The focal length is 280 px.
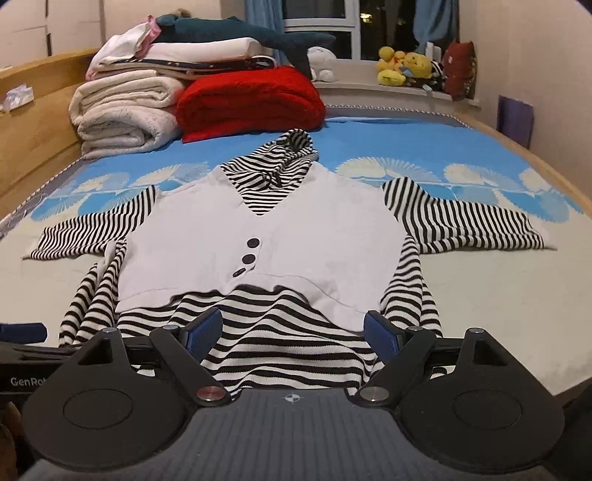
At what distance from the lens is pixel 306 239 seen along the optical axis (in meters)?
0.441

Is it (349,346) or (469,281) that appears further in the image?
(469,281)

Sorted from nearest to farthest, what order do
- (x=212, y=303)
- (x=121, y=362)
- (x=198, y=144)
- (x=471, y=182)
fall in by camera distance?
(x=121, y=362), (x=212, y=303), (x=471, y=182), (x=198, y=144)

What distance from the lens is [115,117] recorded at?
882mm

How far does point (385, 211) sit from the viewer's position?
1.644ft

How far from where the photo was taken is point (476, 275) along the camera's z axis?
1.161 feet

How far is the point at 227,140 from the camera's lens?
95.1 centimetres

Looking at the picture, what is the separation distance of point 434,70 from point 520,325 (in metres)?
1.592

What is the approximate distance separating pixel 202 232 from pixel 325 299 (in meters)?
0.266

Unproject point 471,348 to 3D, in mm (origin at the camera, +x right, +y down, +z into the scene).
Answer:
(56, 31, 70)

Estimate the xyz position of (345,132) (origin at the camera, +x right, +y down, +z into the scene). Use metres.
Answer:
(0.190, -0.432, 0.951)

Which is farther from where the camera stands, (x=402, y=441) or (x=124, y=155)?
(x=124, y=155)

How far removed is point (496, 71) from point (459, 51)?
0.240 metres

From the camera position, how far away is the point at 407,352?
74mm

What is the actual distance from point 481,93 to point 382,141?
987 millimetres

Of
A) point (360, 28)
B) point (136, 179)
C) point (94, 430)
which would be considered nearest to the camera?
point (94, 430)

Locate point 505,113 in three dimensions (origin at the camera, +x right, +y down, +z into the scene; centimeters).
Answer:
(110.3, -71.0, 99.3)

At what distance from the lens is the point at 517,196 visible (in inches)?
21.51

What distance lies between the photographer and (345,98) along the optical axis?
4.353ft

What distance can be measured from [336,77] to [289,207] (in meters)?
1.253

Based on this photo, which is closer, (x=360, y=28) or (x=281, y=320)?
(x=281, y=320)

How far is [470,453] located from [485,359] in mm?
48

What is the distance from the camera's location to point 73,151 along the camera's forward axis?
0.981m
